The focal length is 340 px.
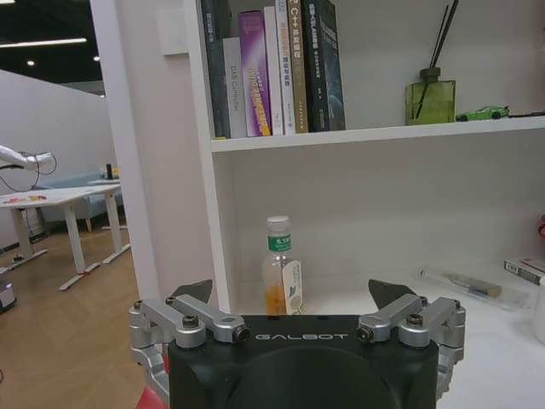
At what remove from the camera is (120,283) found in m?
2.809

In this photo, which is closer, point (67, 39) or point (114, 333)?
point (114, 333)

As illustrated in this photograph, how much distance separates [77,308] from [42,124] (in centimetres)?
318.4

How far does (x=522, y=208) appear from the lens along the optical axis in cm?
79.3

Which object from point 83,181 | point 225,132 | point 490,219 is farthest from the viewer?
point 83,181

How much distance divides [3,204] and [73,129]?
2483 millimetres

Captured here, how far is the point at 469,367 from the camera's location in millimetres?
460

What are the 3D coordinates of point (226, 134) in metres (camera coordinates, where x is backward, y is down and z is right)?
(-0.584, -0.131, -0.083)

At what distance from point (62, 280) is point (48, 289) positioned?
171mm

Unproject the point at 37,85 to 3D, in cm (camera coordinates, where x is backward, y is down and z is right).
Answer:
(-402.9, -150.4, -287.3)

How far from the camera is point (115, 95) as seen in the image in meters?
0.732

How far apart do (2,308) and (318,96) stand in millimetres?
2955

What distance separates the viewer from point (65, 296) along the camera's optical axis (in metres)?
2.637

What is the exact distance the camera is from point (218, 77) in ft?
1.839

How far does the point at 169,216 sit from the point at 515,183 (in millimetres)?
816

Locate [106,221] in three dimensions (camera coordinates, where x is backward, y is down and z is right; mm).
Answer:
(-5092, 175, -2561)

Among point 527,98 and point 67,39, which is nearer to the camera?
point 527,98

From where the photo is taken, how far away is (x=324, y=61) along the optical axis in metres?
0.567

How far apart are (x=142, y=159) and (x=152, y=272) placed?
0.272 meters

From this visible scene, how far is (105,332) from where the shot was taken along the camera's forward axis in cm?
208.1

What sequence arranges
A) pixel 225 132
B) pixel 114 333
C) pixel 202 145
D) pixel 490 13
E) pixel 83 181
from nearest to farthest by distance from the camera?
1. pixel 202 145
2. pixel 225 132
3. pixel 490 13
4. pixel 114 333
5. pixel 83 181

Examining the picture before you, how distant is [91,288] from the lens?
2.761m

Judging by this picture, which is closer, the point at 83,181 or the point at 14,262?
the point at 14,262
